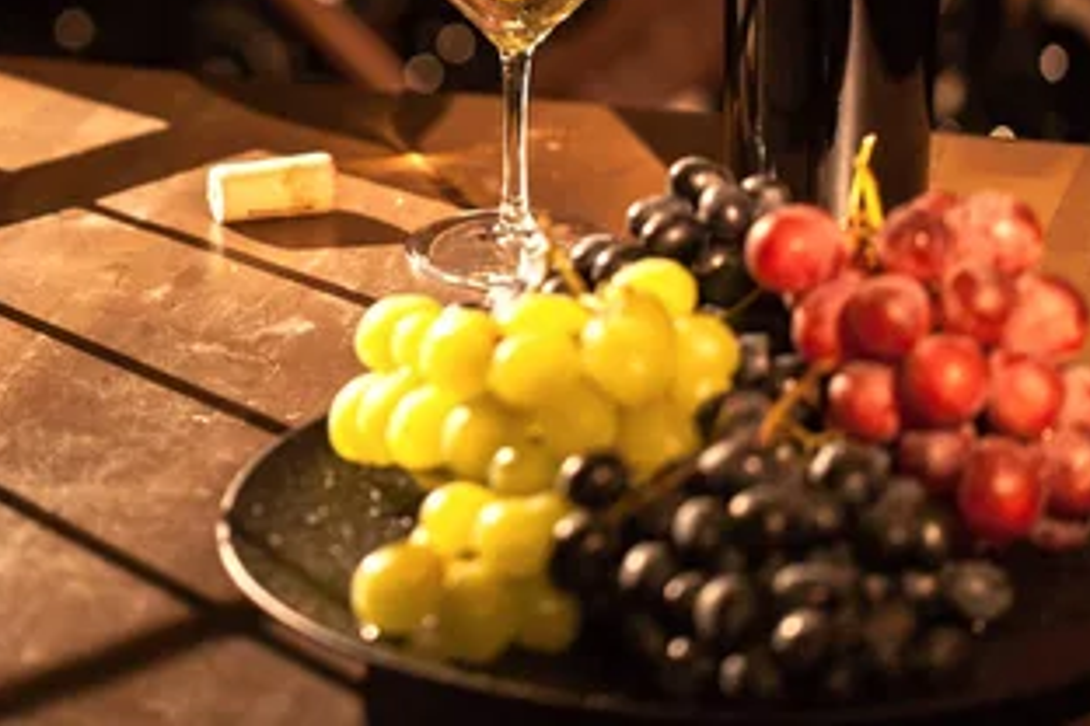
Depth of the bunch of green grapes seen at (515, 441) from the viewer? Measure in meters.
Looks like 1.487 m.

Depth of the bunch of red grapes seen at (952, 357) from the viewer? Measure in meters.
Looks like 1.458 m.

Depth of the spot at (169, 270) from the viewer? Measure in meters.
Looks like 1.794 m.

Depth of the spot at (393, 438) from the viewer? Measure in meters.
Looks like 1.520 m.

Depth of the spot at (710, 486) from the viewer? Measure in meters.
Looks like 1.438 m.

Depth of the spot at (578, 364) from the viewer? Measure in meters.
Looks like 1.472 m.

